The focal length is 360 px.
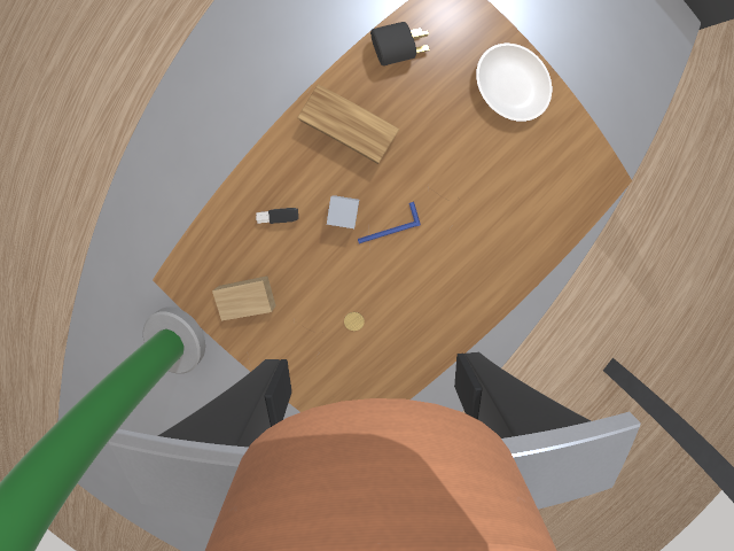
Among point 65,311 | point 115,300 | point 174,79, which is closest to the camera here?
point 174,79

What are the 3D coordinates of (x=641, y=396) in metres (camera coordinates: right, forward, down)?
(1.112, 1.080, 0.490)

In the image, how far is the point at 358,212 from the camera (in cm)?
38.4

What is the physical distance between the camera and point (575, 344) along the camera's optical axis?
1324mm

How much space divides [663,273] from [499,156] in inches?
59.29

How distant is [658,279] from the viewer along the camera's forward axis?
1249mm

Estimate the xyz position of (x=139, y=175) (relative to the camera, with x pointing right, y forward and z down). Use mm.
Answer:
(-284, 369, -125)

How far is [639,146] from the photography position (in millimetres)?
356

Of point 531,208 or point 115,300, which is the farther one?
point 115,300

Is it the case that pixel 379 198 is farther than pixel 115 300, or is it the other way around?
pixel 115 300

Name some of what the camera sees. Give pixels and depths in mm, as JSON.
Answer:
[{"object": "charger", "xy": [397, 43], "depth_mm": 303}, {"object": "cube", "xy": [342, 211], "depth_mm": 355}, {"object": "bowl", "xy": [514, 82], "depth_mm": 339}, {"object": "plug", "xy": [278, 216], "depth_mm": 371}, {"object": "hex key", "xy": [395, 229], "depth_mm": 383}, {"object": "coin", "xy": [353, 321], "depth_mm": 415}]

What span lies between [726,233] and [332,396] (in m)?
2.121

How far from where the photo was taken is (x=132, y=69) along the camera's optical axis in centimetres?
102.2

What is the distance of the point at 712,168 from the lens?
110.1 centimetres

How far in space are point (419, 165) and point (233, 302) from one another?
25.9 centimetres

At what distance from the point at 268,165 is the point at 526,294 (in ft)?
1.116

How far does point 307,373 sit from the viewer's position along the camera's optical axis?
436mm

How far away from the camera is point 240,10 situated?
1.044 feet
